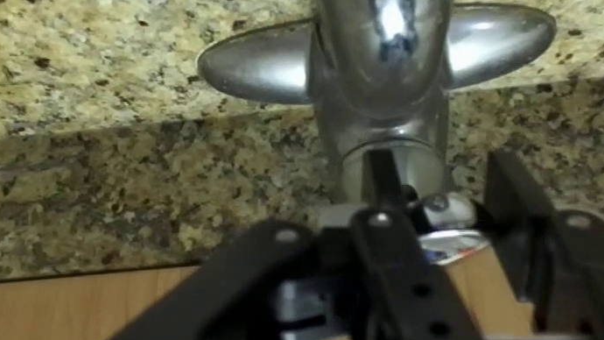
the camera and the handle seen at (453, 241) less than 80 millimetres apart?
no
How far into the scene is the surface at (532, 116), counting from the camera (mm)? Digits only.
309
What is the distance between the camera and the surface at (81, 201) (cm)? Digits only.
32.9
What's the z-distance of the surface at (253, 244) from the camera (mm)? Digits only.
118
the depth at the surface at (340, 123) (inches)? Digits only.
9.7
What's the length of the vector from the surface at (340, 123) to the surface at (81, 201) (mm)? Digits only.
153
